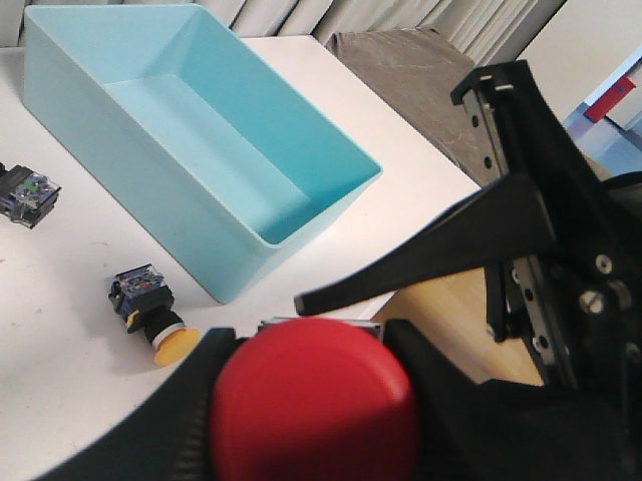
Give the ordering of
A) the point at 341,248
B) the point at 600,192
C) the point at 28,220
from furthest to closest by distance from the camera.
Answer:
the point at 341,248 → the point at 28,220 → the point at 600,192

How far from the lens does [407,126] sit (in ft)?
3.161

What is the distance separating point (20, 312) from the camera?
360 mm

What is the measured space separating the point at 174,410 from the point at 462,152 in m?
1.118

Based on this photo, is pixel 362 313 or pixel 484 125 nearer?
pixel 484 125

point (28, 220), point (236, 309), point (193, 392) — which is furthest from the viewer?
point (236, 309)

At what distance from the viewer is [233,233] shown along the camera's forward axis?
0.402 meters

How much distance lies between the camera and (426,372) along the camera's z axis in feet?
0.293

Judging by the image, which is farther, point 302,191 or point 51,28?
point 302,191

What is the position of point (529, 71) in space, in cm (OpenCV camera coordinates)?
(6.7, -4.7, 16.0)

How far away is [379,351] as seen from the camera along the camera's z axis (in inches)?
3.55

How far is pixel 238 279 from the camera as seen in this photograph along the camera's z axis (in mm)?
425

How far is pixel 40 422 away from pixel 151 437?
31.0cm

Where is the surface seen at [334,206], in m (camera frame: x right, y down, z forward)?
(0.013, -0.011, 0.472)

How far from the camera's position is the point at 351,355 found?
0.087m

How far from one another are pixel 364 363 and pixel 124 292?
1.106 feet

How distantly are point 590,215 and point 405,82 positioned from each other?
114.2cm

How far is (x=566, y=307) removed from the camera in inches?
6.24

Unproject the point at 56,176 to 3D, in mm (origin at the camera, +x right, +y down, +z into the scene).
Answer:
(-244, -38, 457)

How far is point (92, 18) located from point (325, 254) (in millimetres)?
345

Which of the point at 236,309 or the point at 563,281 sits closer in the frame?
the point at 563,281

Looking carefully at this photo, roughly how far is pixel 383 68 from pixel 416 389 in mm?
1190

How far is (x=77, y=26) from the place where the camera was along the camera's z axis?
48.5 centimetres
